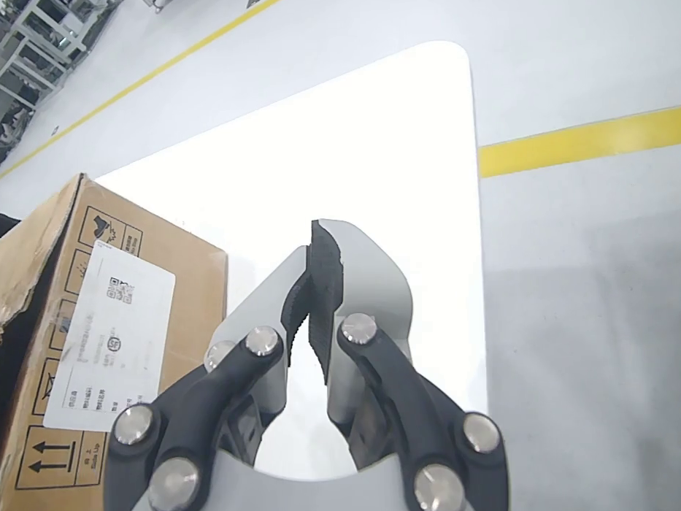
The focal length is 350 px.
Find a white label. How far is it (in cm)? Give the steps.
Pixel: (115, 341)
Edges: (93, 430), (142, 260)
Apparent size = √((142 - 93)² + (430 - 260)²) = 177 px
Physical size ≈ 12.4 cm
Distance from the camera = focal length × physical size / apparent size = 350 × 12.4 / 177 = 24.5 cm
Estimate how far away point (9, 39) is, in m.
3.91
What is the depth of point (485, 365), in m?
0.21
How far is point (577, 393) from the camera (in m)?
0.63
